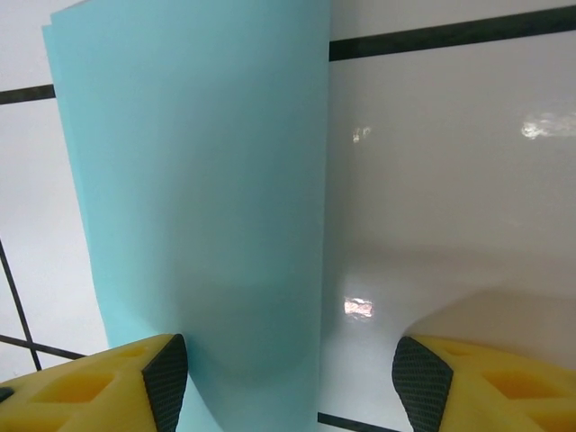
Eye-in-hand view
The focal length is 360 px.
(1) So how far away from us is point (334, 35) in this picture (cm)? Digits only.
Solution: 7.4
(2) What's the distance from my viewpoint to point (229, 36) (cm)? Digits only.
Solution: 8.0
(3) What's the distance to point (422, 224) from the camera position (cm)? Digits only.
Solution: 7.9
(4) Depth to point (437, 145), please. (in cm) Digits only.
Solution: 7.3
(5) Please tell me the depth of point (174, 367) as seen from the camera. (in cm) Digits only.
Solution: 8.6
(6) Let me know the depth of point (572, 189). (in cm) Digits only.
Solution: 6.7
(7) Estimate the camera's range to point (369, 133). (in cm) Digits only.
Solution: 7.7
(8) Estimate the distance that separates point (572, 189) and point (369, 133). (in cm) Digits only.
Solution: 4.0
